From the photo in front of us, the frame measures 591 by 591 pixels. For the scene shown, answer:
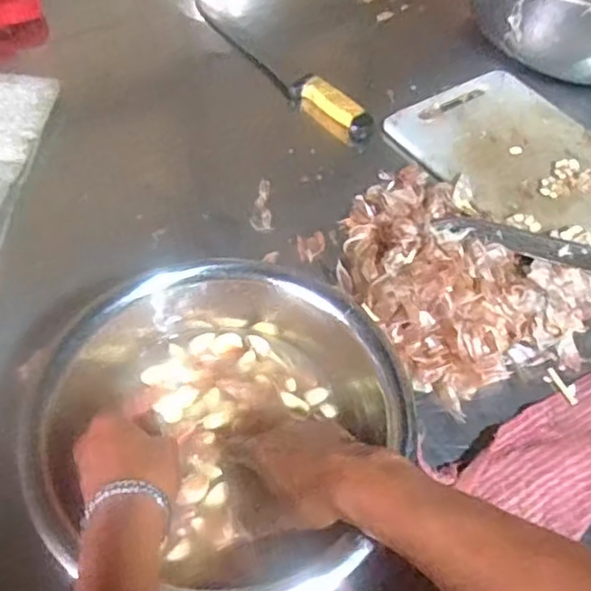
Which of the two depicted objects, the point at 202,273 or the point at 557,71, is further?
the point at 557,71

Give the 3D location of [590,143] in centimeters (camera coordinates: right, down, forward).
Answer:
(39.6, -20.4, 84.5)

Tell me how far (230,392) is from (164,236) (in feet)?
0.750

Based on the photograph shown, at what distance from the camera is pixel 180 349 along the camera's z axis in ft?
1.932

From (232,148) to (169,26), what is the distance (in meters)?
0.283

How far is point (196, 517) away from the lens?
0.495m

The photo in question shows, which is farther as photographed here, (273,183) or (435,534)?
(273,183)

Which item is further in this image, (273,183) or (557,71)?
(557,71)

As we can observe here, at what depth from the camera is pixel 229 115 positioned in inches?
32.83

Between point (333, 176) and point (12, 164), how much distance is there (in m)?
0.388

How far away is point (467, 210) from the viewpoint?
751 mm

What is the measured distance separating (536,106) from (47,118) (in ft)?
2.164

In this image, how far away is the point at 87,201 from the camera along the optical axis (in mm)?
734

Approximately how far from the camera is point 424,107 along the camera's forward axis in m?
0.865

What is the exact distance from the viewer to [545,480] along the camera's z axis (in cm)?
56.0

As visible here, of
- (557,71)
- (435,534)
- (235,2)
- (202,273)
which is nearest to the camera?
(435,534)

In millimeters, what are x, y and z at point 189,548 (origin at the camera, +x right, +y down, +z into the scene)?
(-81, 192, 475)

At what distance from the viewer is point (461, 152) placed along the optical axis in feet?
2.677

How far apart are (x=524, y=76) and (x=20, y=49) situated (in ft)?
2.533

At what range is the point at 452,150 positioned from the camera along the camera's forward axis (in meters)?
0.821

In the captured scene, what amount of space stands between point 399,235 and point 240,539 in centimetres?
35.0

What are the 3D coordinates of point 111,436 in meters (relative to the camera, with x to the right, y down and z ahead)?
(-0.130, 0.100, 0.443)

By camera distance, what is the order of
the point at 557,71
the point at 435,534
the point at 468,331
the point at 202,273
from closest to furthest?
1. the point at 435,534
2. the point at 202,273
3. the point at 468,331
4. the point at 557,71
